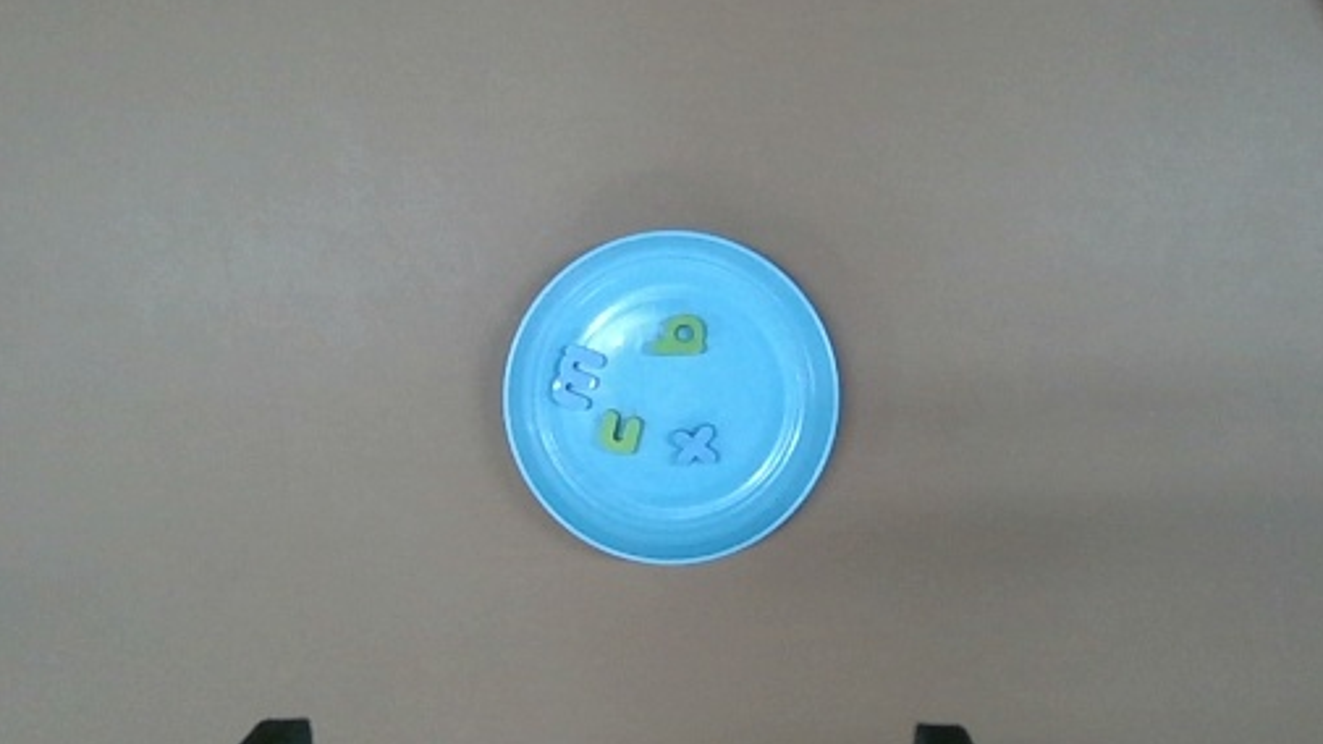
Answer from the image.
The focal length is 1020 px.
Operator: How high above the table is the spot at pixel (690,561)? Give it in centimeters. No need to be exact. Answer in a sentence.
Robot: Measured up from the table, the spot at pixel (690,561) is at 3 cm.
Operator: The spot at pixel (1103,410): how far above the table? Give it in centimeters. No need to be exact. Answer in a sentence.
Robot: Relative to the table, the height of the spot at pixel (1103,410) is 0 cm.
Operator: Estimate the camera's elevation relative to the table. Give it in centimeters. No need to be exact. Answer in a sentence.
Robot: The lens's height over the table is 63 cm.
